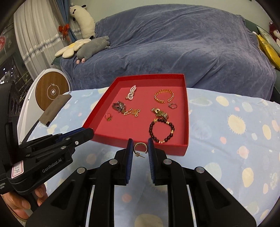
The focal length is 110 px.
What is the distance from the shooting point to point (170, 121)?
25.6 cm

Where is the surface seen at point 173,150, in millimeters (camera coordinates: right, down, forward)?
(60, 67, 179)

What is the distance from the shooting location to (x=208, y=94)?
0.290 meters

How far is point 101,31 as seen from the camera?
1.118m

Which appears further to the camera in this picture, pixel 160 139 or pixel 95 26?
pixel 95 26

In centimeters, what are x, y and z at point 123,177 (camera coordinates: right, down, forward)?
(-1.1, 4.4, 6.3)

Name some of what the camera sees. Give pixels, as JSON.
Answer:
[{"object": "red tray", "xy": [185, 111]}]

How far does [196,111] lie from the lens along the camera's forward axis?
0.258 m

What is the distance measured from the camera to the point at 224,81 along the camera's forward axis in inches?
21.95

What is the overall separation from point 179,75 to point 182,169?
1.008ft

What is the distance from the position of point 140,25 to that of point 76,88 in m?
1.022

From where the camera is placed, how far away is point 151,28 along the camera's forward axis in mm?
833

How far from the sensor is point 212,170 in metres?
0.153

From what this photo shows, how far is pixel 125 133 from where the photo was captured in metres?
0.262

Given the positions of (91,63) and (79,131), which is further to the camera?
(91,63)

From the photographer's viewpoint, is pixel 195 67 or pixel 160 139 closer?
pixel 160 139

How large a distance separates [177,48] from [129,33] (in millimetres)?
668

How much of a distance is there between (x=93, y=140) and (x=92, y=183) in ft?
0.712
